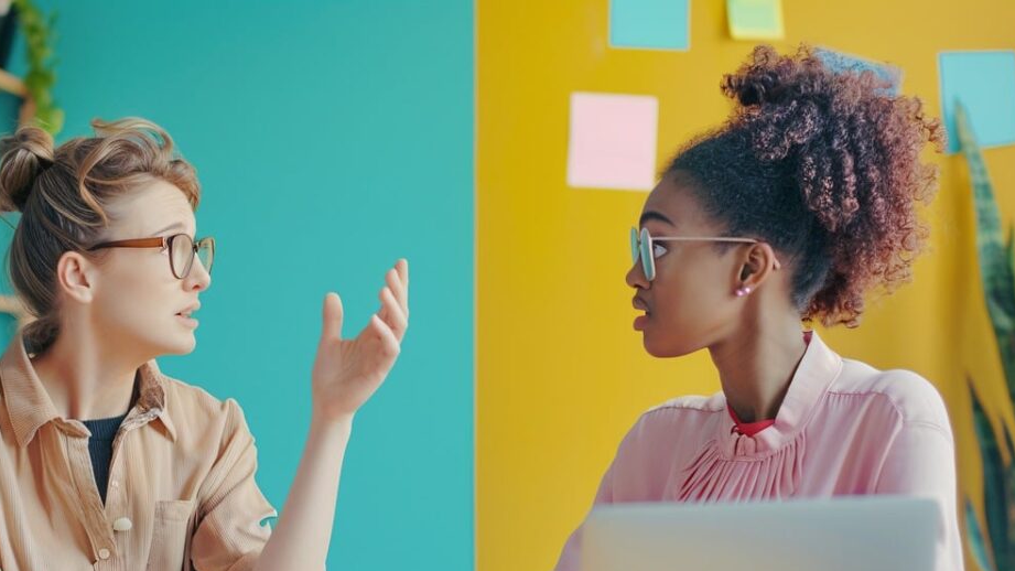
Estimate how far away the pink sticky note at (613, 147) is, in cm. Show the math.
Endpoints: (612, 93), (612, 189)
True size ≈ 23.7 cm
Size in the image = 189 - 93 = 96 px
Focal length ≈ 1230 px
Distance = focal length × true size / size in the image = 1230 × 23.7 / 96 = 303.7 cm
